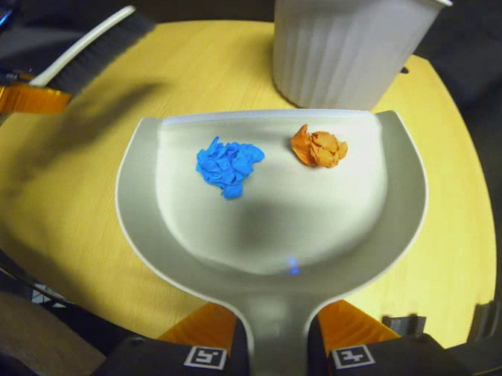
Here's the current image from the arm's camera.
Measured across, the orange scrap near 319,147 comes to 0.041 m.
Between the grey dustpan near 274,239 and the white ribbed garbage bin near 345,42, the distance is 0.216 m.
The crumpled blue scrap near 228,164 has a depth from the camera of 0.177 m.
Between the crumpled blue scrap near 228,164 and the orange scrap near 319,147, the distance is 0.070 m.
